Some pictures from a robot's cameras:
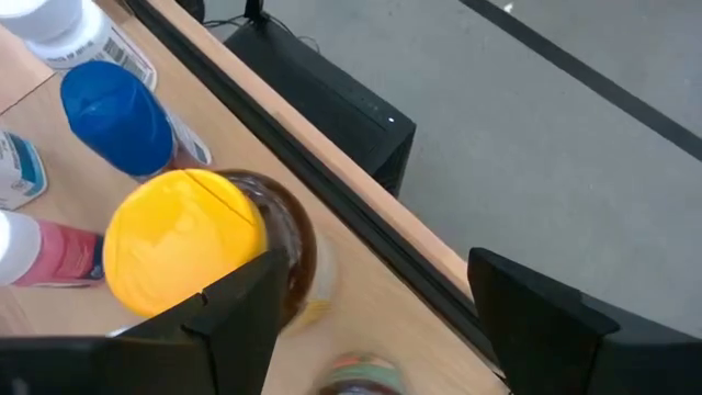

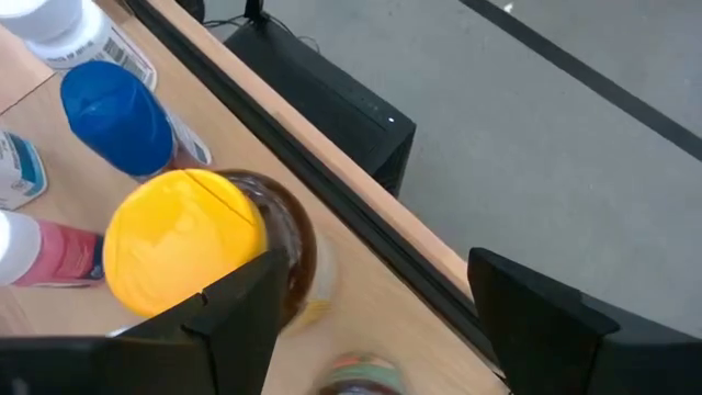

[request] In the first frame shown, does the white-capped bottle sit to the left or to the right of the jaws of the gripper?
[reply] Left.
